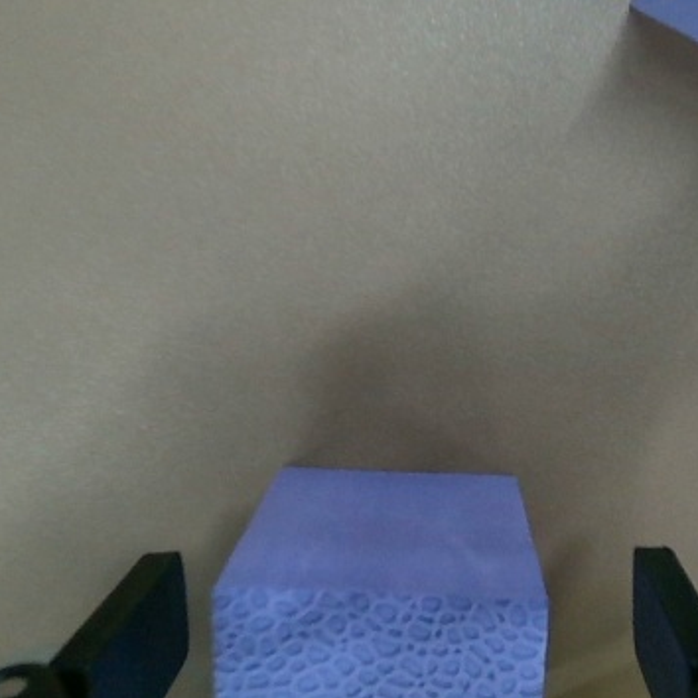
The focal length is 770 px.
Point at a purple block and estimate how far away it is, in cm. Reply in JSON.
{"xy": [383, 598], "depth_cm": 13.5}
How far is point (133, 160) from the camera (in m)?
0.183
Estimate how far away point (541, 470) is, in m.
0.194
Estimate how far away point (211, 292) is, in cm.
18.7
